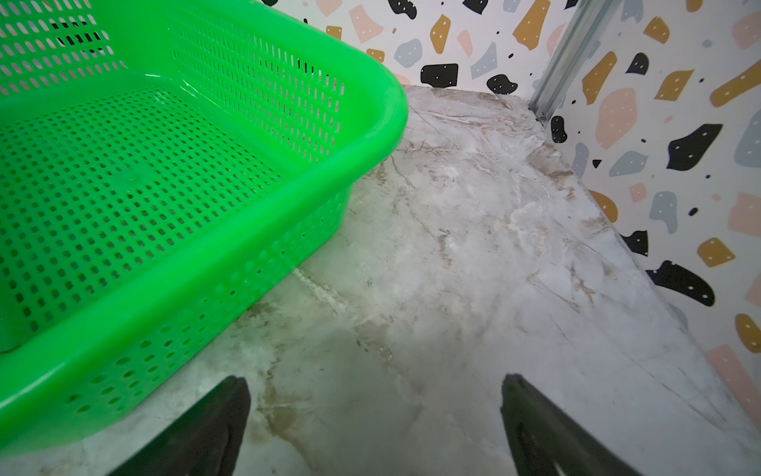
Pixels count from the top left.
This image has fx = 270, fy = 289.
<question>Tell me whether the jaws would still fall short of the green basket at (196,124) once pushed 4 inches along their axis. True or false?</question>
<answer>true</answer>
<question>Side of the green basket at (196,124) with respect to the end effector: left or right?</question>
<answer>The green basket at (196,124) lies to the gripper's left.</answer>
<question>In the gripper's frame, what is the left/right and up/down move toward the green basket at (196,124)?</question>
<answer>The sideways and vertical offset from the gripper's axis to the green basket at (196,124) is 6.9 inches to the left and 2.5 inches up.</answer>
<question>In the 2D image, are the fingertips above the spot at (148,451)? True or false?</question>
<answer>True.</answer>
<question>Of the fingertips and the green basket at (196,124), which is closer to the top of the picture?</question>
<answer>The green basket at (196,124) is closer to the top edge than the fingertips.</answer>
